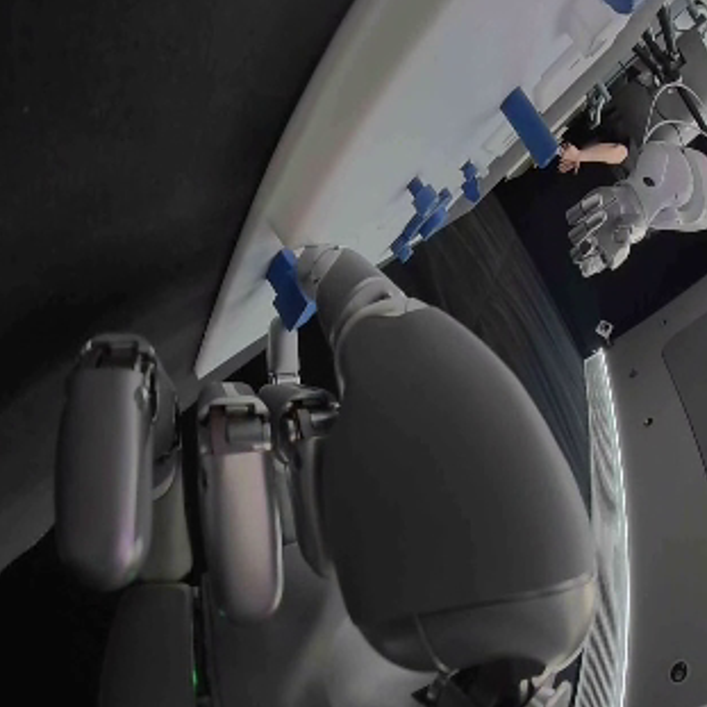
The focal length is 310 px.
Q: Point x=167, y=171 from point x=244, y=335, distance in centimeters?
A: 12.7
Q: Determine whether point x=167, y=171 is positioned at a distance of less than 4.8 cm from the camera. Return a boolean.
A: False
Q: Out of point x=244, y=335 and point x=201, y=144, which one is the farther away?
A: point x=244, y=335
